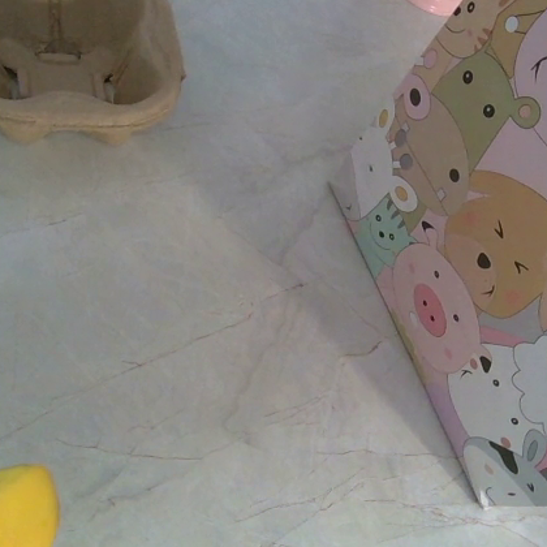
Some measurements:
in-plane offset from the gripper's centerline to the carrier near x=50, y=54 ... 13.5 cm to the left, 7.2 cm up.
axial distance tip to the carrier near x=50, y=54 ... 22.5 cm.
